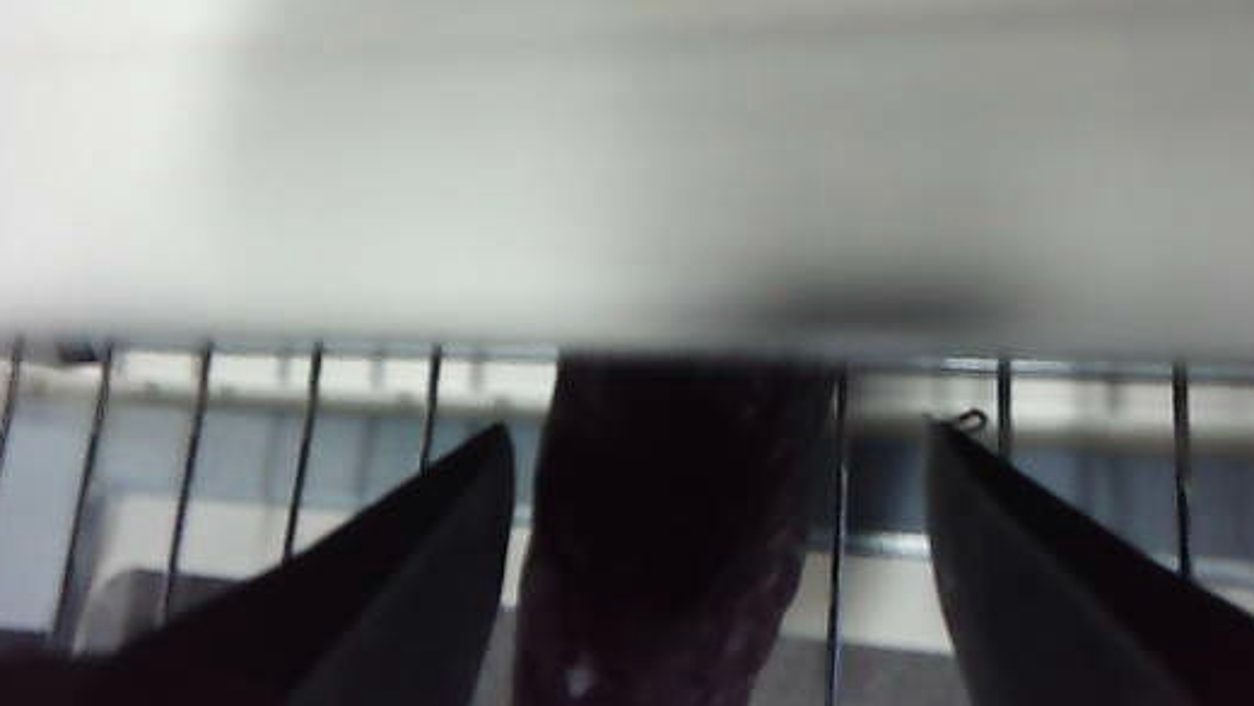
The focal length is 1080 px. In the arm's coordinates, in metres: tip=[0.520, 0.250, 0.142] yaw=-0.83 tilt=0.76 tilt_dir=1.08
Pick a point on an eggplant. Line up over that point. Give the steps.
Eggplant: at (664, 584)
Going straight down, the gripper lands at: (750, 507)
Gap right in the picture ≈ -0.010 m
Gap up in the picture ≈ -0.008 m
Picture right, in the arm's axes = (cos(yaw), sin(yaw)) = (cos(-0.83), sin(-0.83)) = (0.675, -0.738)
Picture up, in the arm's axes = (-sin(yaw), cos(yaw)) = (0.738, 0.675)
Move = gap right * picture right + gap up * picture up = -0.010 * (0.675, -0.738) + (-0.008) * (0.738, 0.675) = (-0.013, 0.002) m
Target = tip + move = (0.520, 0.250) + (-0.013, 0.002) = (0.507, 0.252) m
Distance to move = sqrt((-0.013)^2 + 0.002^2) = 0.013 m
Lined up to begin with (within 0.02 m)? 0.013 < 0.02, so yes
